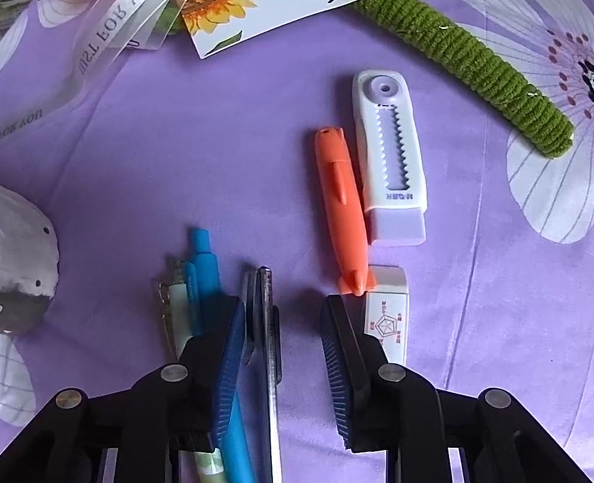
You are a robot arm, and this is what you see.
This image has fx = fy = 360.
Looking at this photo, would you say the point at column 576, row 115 is nearer to the camera than the point at column 254, row 420?
A: No
B: Yes
-> A
Compute the depth of the point at column 407, row 8 in camera coordinates.
A: 5 inches
B: 3 inches
C: 2 inches
-> A
how far away is the point at column 463, row 48 from the camera in this shot
A: 3 inches
B: 1 inch
C: 5 inches
-> C
